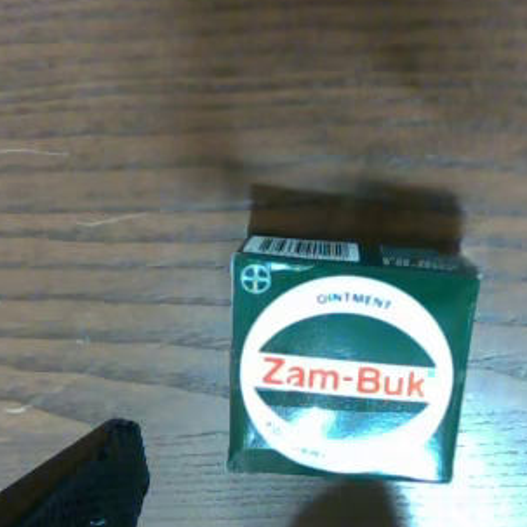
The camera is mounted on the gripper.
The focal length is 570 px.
Is the dark green ointment box more than 3.5 cm in width? (yes/no)

Yes

From this vantage point, how far off is the dark green ointment box (centimeters)? Just the number.

14.0

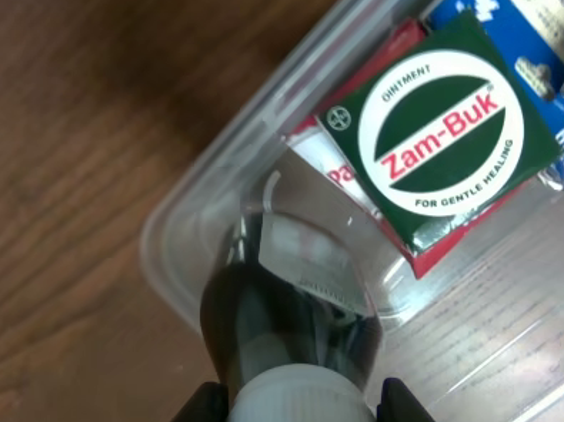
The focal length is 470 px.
From this vantage point, how far off is the dark green ointment box (centimeters)? Just the number.

15.8

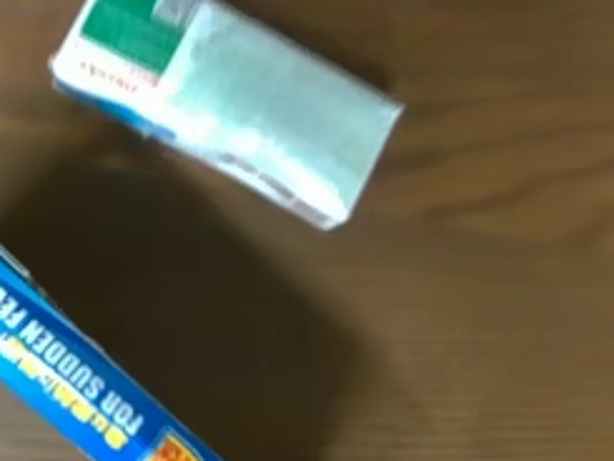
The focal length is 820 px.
From this vantage point, how far off is the green-and-white box (centimeters)? Just the number.

28.4

